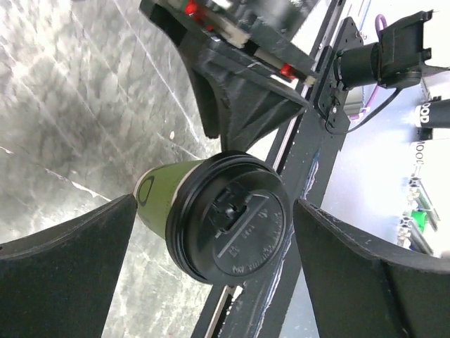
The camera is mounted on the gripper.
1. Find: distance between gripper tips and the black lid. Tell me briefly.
The black lid is 2.1 centimetres away.
